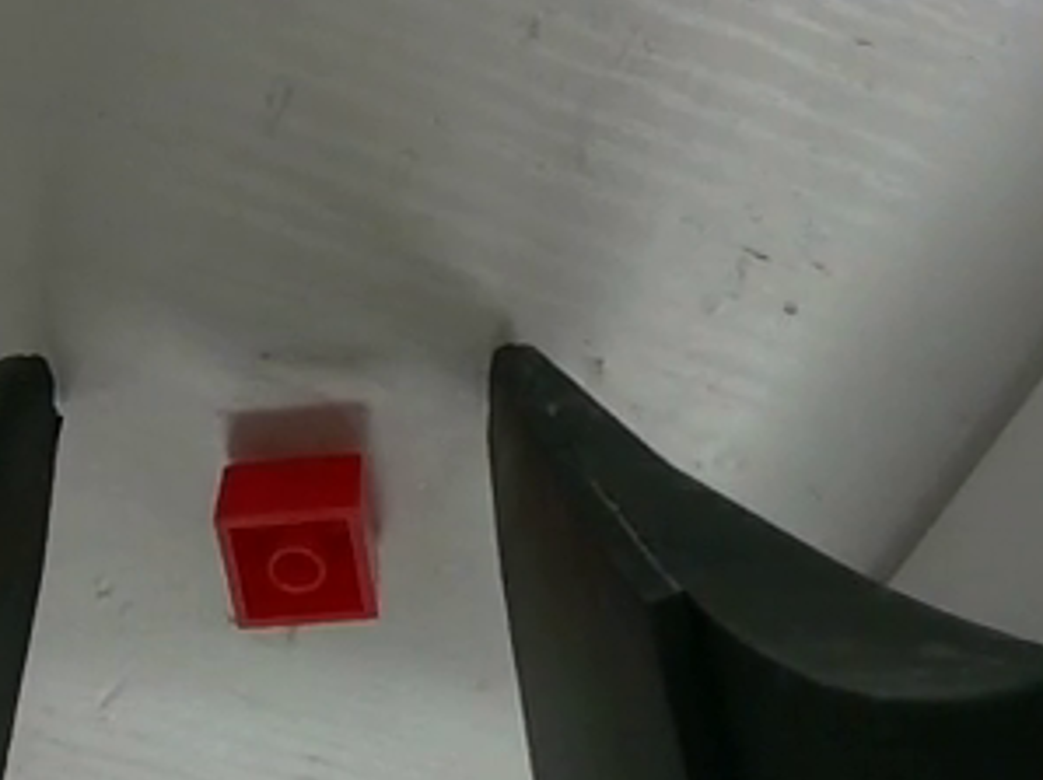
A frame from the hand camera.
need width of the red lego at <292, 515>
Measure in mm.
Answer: 16 mm
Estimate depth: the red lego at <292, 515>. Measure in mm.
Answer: 150 mm
